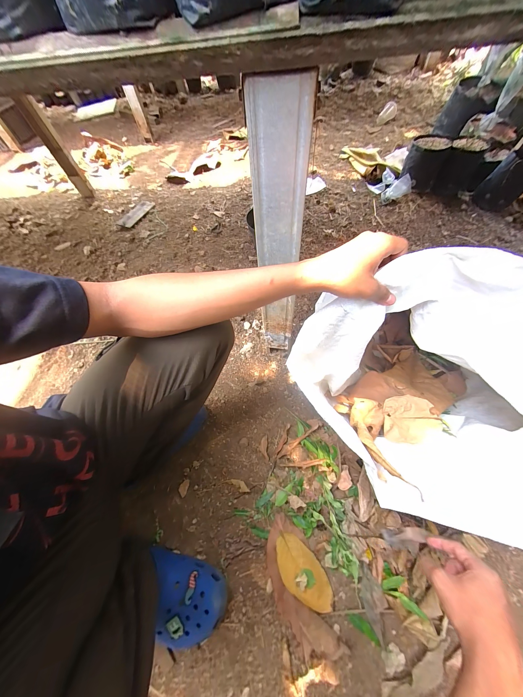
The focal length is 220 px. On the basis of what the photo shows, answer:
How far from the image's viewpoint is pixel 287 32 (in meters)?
0.179

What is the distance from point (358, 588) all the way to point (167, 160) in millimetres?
2402

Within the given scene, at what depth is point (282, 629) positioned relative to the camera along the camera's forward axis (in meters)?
0.391

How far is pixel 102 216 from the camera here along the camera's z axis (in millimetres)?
1201

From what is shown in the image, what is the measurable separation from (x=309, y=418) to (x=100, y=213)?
153.1cm

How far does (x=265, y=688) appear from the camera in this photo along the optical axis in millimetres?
362

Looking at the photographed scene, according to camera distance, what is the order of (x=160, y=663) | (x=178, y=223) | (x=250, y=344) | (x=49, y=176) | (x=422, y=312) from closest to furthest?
(x=422, y=312), (x=160, y=663), (x=250, y=344), (x=178, y=223), (x=49, y=176)

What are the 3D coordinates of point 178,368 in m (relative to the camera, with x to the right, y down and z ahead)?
(-0.105, 0.025, 0.276)

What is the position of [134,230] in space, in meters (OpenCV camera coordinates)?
(-0.617, -0.572, 1.069)

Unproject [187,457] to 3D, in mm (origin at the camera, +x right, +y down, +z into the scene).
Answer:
(-179, 262, 530)

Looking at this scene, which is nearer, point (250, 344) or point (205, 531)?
point (205, 531)

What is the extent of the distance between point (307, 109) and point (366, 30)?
0.215 feet

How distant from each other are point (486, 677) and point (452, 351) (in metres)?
0.323

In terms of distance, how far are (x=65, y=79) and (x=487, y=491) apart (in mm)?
716

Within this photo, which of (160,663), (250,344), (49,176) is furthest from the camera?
(49,176)

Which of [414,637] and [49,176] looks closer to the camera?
[414,637]

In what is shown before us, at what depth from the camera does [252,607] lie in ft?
1.337

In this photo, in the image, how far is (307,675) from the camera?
1.207ft

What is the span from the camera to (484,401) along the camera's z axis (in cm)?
53.4

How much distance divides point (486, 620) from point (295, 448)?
35.2cm

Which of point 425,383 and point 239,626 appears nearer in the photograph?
point 239,626

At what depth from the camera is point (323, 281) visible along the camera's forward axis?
224 mm

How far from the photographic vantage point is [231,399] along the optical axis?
607 millimetres
